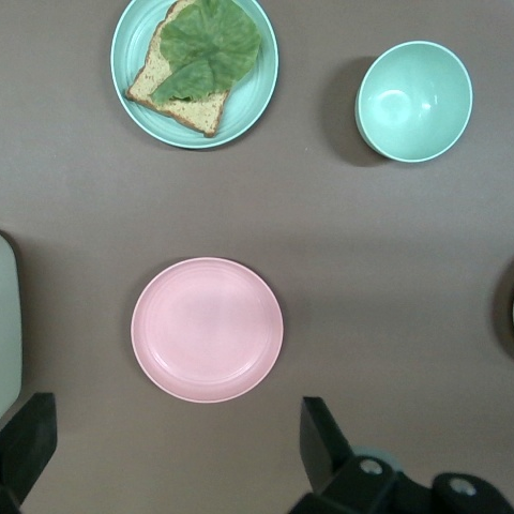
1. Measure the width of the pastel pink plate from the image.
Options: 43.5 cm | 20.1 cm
20.1 cm
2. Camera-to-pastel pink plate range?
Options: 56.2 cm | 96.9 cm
56.2 cm
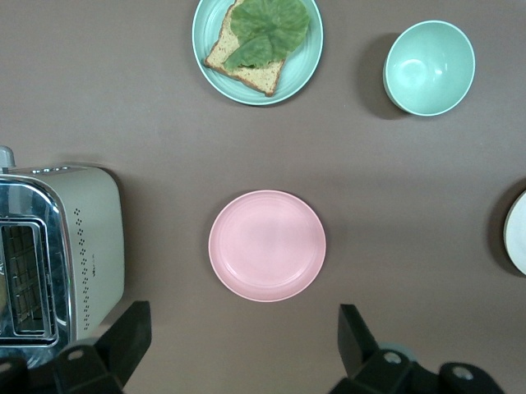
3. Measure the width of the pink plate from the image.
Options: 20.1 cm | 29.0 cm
20.1 cm
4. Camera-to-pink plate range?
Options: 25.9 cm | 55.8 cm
55.8 cm
